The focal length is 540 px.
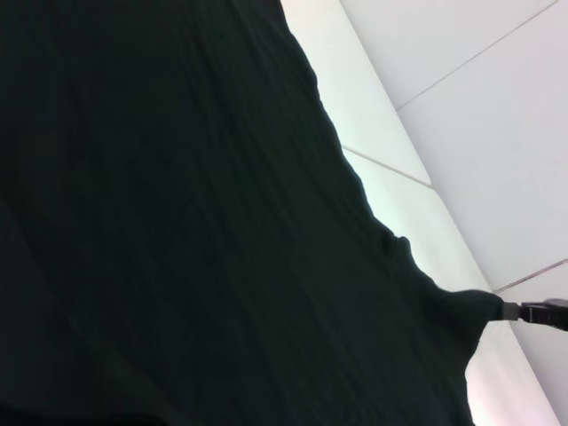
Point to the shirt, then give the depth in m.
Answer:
(177, 222), 0.338 m

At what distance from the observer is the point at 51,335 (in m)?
0.229

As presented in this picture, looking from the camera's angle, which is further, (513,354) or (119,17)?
(513,354)

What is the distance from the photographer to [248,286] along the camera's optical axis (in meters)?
0.362

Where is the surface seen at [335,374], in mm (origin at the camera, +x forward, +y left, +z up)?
(388, -41, -113)

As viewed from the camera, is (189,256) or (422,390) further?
(422,390)

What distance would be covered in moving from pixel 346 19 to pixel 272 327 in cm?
84.3

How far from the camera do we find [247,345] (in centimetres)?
32.9

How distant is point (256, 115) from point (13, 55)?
24.2cm

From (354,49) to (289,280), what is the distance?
0.694 m

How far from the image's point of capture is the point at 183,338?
0.290 meters

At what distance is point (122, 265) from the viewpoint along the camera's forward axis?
0.283 meters

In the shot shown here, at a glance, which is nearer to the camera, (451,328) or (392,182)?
(451,328)

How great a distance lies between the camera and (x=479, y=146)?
92.5 cm

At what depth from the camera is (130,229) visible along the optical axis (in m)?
0.302

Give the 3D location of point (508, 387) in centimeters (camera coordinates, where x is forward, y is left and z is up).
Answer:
(69.3, -29.2, -21.8)

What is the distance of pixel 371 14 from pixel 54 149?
0.898m

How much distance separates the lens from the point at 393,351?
47.5 centimetres
